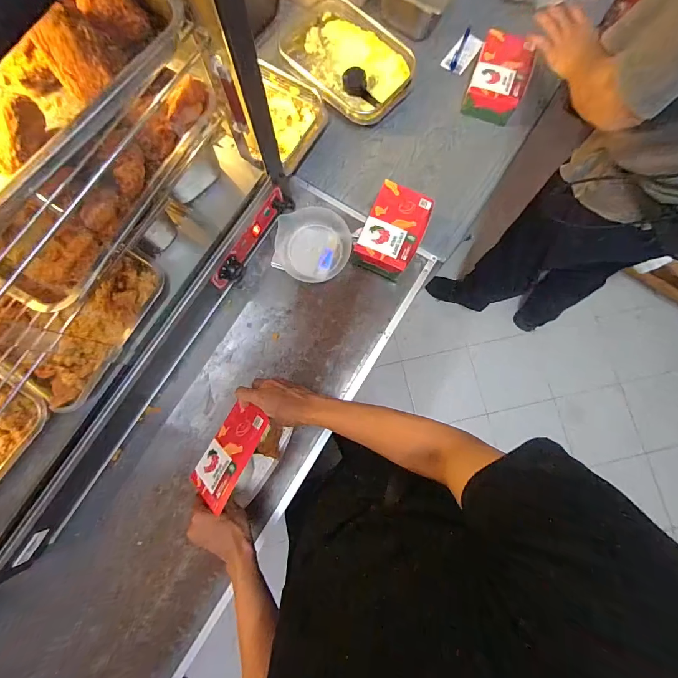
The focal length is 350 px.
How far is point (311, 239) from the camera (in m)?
0.718
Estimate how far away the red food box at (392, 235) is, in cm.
74.7
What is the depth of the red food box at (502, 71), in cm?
80.7
